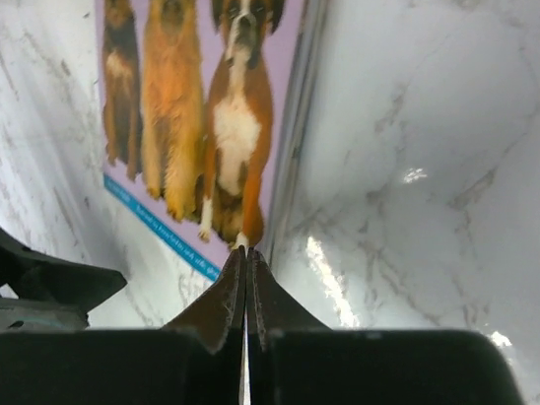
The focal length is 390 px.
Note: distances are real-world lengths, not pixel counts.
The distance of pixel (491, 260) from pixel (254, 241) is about eight centimetres.
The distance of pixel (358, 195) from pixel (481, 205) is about four centimetres.
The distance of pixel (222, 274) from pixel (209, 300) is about two centimetres.
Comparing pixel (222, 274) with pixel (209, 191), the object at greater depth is pixel (209, 191).
